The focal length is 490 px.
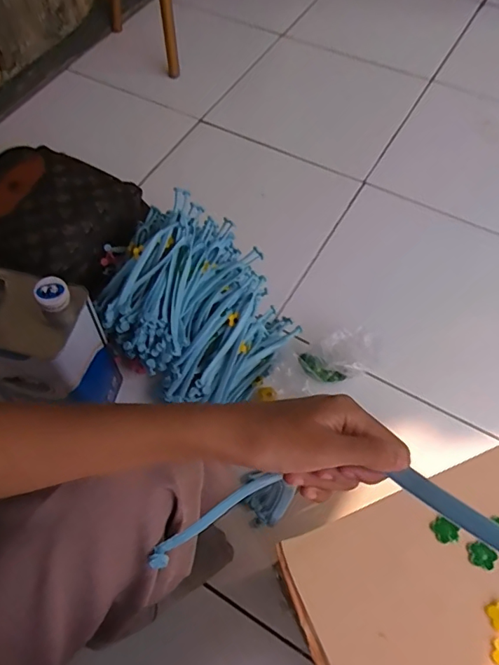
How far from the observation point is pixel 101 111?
0.95 m

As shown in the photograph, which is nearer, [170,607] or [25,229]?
[170,607]

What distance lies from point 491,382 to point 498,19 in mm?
984

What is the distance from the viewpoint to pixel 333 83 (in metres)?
1.14

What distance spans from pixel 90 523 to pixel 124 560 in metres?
0.04

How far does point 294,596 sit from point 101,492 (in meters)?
0.21

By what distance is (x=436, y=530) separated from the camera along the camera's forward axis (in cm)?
45.2

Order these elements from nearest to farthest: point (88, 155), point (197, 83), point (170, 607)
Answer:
point (170, 607), point (88, 155), point (197, 83)

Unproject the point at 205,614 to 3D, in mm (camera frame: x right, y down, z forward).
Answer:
(-58, 356, 603)

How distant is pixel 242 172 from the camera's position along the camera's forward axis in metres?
0.98

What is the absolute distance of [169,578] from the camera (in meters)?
0.36

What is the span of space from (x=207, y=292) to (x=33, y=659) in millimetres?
501

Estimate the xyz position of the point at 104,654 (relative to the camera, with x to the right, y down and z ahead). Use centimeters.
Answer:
(-17.6, 39.0, 56.5)

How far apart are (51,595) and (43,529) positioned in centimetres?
5.1

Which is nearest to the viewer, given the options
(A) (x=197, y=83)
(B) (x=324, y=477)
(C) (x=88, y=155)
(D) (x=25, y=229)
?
(B) (x=324, y=477)

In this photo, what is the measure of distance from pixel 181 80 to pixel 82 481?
1.06m

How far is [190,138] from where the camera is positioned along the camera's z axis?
1.04 m

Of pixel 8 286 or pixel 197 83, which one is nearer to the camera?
pixel 8 286

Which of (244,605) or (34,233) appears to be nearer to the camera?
(244,605)

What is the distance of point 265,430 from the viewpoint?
27.8cm

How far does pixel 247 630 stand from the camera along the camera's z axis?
60.2 centimetres

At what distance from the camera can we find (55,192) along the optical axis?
2.435ft

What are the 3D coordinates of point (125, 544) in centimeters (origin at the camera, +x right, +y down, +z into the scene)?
(-8.5, 14.4, 31.9)
